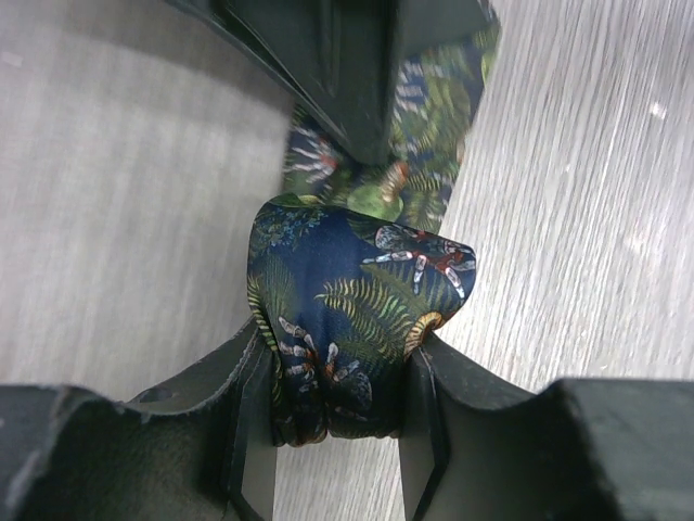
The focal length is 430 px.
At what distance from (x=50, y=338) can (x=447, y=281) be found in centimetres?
16.0

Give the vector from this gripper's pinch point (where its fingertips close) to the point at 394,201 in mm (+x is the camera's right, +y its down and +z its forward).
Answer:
(20, -41, 7)

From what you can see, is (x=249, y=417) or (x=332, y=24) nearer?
(x=249, y=417)

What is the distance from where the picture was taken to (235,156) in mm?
177

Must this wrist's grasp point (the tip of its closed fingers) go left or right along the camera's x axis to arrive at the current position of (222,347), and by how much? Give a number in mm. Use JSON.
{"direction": "left", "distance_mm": 26}

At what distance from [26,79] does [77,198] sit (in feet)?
0.167

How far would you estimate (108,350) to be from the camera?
0.561ft

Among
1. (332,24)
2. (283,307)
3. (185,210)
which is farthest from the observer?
(185,210)

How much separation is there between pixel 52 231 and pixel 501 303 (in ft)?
0.626

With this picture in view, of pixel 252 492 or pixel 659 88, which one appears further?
pixel 659 88

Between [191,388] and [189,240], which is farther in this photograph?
[189,240]

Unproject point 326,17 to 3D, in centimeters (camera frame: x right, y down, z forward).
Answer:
(-0.6, -7.5, 12.9)

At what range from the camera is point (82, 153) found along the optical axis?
171 mm

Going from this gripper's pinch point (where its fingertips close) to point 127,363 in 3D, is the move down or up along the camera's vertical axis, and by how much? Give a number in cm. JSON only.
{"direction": "down", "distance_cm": 2.2}

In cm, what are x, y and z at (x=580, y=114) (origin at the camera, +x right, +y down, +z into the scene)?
(10.8, -6.9, 19.5)

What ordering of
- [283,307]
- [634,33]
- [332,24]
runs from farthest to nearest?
1. [634,33]
2. [332,24]
3. [283,307]

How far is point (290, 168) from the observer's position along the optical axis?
176 mm

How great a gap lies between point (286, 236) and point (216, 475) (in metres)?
0.057

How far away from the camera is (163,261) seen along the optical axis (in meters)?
0.174

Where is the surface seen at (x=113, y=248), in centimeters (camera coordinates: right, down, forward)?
(-9.5, -0.6, 17.2)

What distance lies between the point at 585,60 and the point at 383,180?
0.123 meters

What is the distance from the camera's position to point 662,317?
198 millimetres

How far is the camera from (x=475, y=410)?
4.9 cm

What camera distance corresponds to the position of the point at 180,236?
17.5cm

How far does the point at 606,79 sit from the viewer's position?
0.197m

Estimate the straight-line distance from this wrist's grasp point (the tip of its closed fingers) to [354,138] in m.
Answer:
0.064

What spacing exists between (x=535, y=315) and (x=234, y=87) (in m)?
0.164
